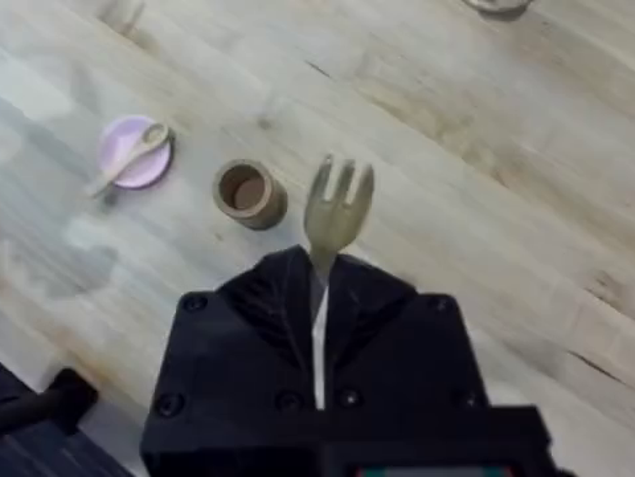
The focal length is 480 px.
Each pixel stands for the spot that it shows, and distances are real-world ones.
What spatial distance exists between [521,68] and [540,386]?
325 millimetres

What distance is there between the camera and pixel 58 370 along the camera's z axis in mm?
497

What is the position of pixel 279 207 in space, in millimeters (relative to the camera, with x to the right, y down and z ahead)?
(-38, -31, 484)

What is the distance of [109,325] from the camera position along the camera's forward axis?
50.0 cm

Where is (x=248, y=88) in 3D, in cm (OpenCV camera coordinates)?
(-7.6, -16.5, 52.8)

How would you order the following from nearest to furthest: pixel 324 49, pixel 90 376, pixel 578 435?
pixel 578 435, pixel 90 376, pixel 324 49

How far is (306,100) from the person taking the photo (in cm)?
52.1

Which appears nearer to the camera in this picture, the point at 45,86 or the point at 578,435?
the point at 578,435

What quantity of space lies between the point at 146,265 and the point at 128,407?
5.62 inches

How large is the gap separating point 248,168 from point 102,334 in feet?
0.755

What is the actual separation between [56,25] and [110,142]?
16.6cm

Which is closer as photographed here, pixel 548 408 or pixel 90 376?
pixel 548 408

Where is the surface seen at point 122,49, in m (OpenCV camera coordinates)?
(-0.222, -0.214, 0.544)

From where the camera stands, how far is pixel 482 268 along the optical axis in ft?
1.585

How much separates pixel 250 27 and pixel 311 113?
4.91 inches

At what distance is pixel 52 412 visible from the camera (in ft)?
1.471

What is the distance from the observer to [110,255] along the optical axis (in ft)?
1.674

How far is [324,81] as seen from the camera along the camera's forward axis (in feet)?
1.717

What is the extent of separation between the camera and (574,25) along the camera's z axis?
51.8cm

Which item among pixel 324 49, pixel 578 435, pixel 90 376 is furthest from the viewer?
pixel 324 49

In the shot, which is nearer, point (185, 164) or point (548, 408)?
point (548, 408)

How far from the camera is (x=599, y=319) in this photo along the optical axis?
0.469 m

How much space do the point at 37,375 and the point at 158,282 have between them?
155 mm
